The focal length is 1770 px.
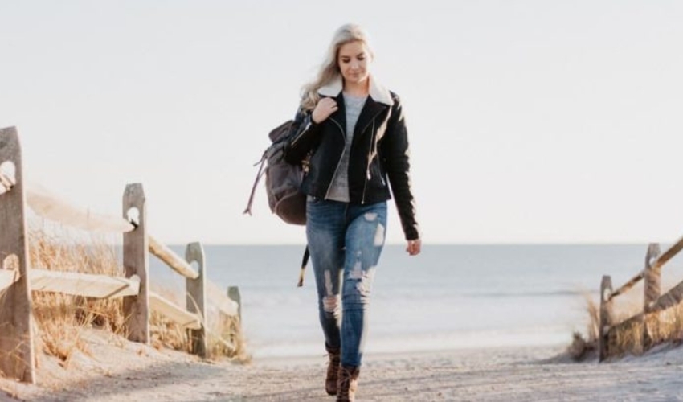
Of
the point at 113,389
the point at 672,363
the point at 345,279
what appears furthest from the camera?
the point at 672,363

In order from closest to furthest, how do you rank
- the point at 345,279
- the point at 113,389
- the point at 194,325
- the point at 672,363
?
the point at 345,279 → the point at 113,389 → the point at 672,363 → the point at 194,325

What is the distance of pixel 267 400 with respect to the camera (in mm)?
10086

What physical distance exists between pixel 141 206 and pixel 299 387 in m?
3.16

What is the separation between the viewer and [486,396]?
31.8ft

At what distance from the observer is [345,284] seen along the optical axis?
8.66 metres

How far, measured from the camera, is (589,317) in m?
20.9

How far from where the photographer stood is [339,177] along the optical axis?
28.7 ft

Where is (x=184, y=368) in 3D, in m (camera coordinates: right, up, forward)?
(-1.17, -1.25, 13.22)

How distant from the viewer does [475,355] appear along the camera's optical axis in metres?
30.7

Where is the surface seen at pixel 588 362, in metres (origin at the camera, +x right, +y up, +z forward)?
(2.81, -1.83, 20.21)

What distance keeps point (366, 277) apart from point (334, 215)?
0.39m

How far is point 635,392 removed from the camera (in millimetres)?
9574

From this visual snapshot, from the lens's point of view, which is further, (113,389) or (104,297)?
(104,297)

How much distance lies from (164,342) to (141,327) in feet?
4.48

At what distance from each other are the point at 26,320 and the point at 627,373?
4072 mm

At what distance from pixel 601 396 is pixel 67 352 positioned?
131 inches

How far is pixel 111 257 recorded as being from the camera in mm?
13339

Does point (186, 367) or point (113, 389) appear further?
point (186, 367)

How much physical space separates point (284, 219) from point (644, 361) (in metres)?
5.88

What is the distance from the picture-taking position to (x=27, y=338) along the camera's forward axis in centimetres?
914

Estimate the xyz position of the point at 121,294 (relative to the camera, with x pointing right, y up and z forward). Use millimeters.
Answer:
(-1593, -679, 12867)
